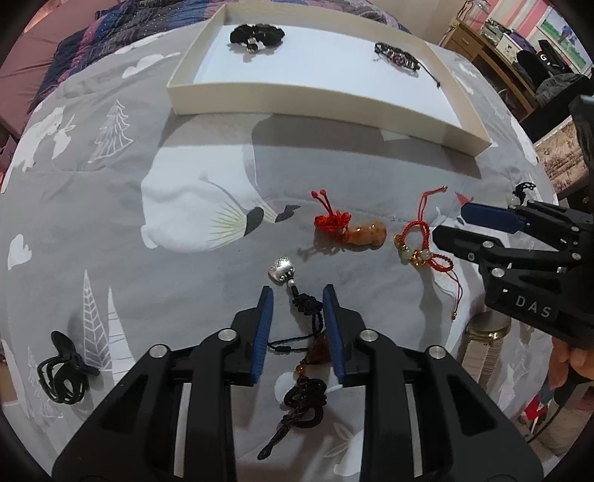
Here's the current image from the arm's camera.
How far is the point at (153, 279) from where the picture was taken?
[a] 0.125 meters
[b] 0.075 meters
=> a
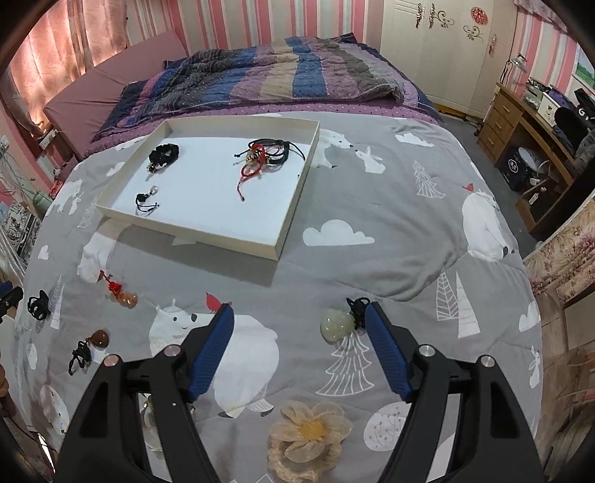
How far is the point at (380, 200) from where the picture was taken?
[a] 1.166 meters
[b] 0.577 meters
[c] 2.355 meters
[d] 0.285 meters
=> d
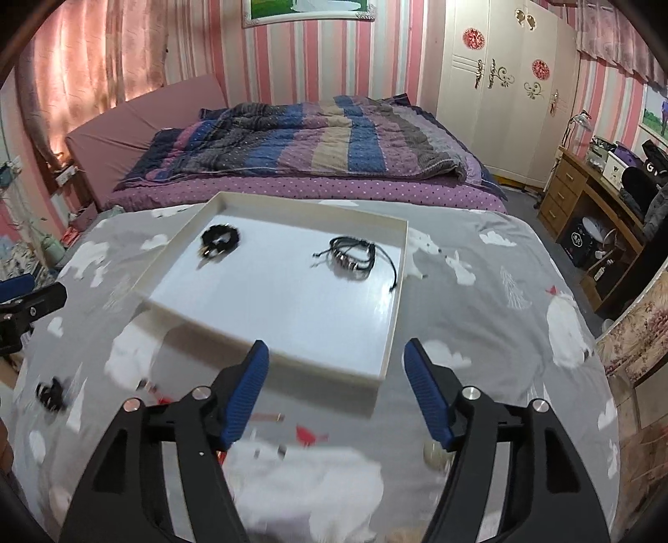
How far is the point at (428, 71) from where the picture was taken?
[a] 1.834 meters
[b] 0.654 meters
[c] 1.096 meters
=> a
